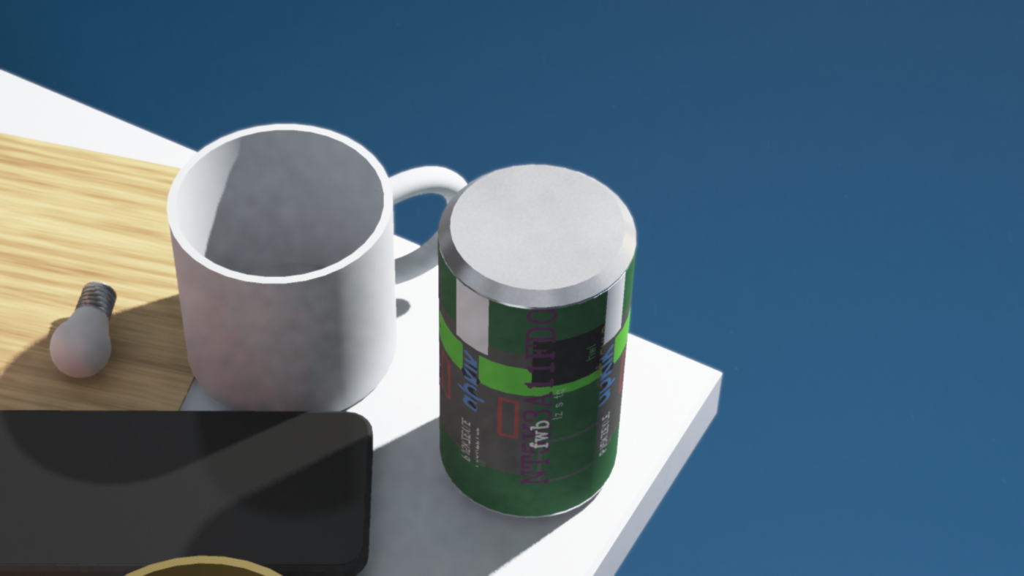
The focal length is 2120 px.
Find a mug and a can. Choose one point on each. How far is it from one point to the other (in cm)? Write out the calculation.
Mug: at (286, 230), depth ≈ 83.4 cm
Can: at (532, 337), depth ≈ 69.4 cm
Gap across the image ≈ 10.3 cm
Depth gap = 83.4 - 69.4 = 14.0 cm
Total distance = sqrt(gap across the image^2 + depth gap^2) = sqrt(10.3^2 + 14.0^2) = 17.4 cm
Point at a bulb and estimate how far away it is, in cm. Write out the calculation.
Location: (85, 333)
Opposite edges: (68, 317), (110, 344)
Size in pixels = sqrt((110 - 68)^2 + (344 - 317)^2) = 50 px
Real size ≈ 1.9 cm
Distance from the camera = focal length * real size / size in pixels = 2120 * 1.9 / 50 = 80.6 cm
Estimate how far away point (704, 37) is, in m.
2.272
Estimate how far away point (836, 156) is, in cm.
215.2
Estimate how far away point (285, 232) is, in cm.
83.5
